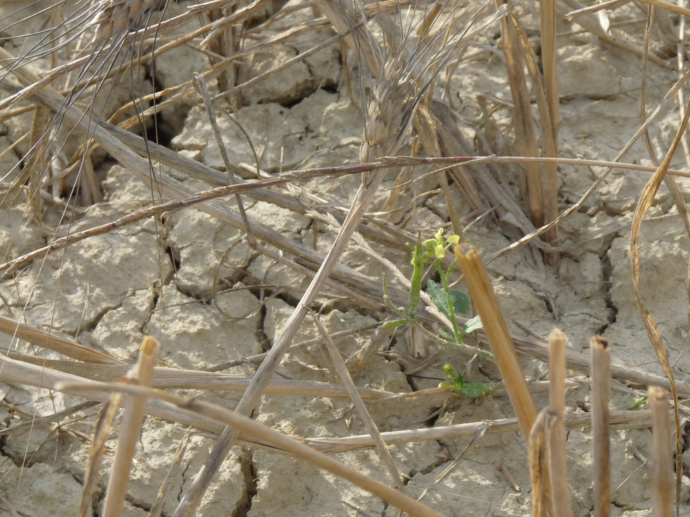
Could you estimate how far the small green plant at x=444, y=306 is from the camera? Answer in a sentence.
The distance from the camera to the small green plant at x=444, y=306 is 55.1 cm.
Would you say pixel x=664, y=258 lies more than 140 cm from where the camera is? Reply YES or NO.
NO
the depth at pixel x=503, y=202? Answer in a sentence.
The z-distance from the camera to pixel x=503, y=202 is 62.6 cm.
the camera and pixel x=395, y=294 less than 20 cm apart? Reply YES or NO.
NO
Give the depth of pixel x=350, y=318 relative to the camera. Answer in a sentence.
Looking through the camera, pixel x=350, y=318 is about 59.5 cm away.
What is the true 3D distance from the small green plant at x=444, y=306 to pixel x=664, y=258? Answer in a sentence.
The small green plant at x=444, y=306 and pixel x=664, y=258 sit about 12.3 cm from each other.
